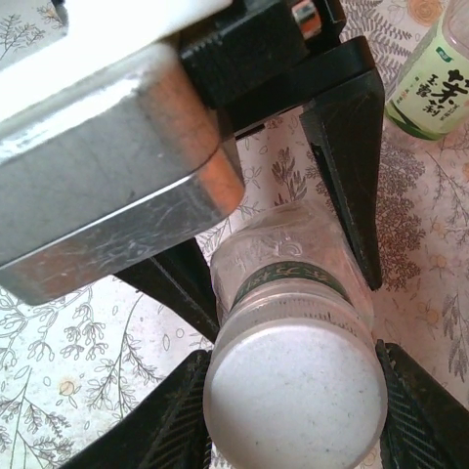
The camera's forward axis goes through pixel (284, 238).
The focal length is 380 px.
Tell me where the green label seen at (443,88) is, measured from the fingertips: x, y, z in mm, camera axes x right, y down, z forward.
103, -131, 154
